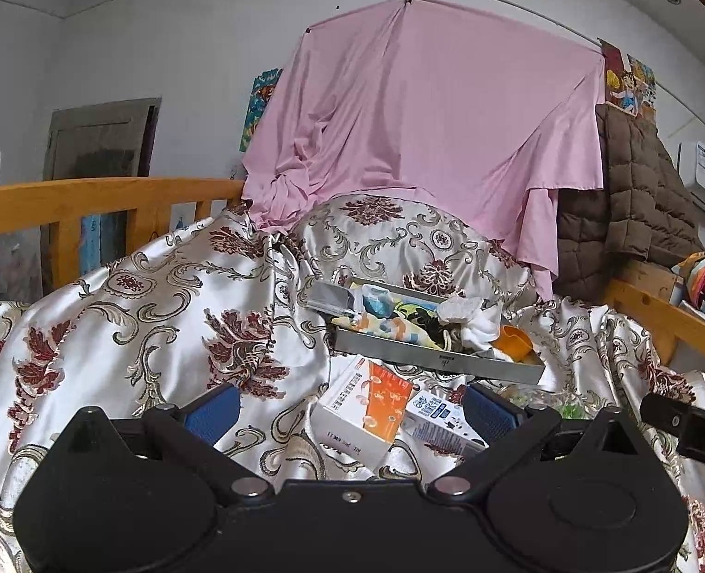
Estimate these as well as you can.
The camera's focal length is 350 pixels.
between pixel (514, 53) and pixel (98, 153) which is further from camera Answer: Pixel (98, 153)
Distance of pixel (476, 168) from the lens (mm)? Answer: About 1167 millimeters
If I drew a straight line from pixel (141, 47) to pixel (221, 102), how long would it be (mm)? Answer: About 656 millimeters
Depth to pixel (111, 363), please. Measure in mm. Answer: About 244 millimeters
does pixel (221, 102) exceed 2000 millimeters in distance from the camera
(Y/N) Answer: N
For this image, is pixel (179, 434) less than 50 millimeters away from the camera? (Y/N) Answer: N
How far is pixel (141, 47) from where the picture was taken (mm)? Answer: About 1185 millimeters
